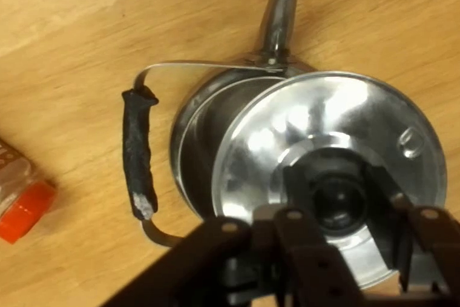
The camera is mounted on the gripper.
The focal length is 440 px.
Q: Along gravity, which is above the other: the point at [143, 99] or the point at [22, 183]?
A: the point at [143, 99]
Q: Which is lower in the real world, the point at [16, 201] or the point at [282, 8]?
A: the point at [16, 201]
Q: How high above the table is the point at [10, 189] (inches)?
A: 1.3 inches
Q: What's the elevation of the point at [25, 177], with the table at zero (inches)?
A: 0.8 inches
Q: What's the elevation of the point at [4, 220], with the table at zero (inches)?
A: 1.6 inches
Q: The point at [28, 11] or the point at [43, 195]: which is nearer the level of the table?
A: the point at [28, 11]
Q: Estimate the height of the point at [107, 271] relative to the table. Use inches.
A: 0.0 inches
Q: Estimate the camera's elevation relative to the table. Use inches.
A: 11.5 inches
